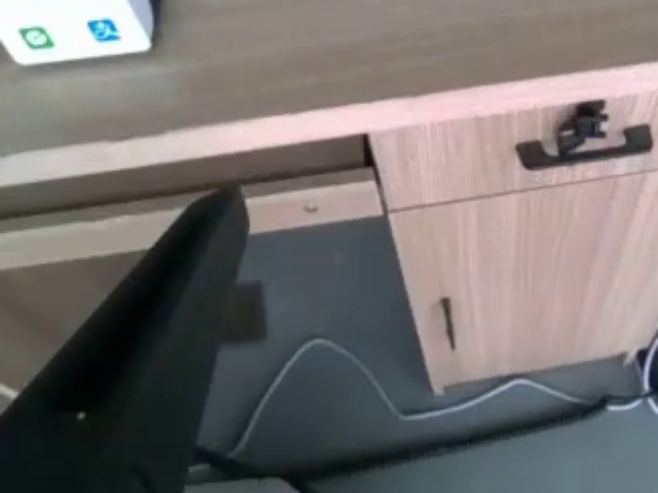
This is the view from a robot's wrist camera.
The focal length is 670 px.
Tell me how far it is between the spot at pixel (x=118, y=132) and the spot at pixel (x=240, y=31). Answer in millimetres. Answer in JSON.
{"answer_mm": 114}
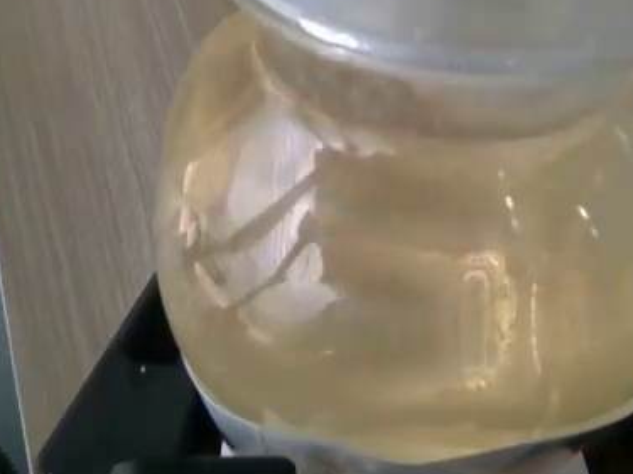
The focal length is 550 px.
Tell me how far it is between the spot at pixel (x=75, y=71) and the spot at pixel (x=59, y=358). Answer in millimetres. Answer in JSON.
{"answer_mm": 170}
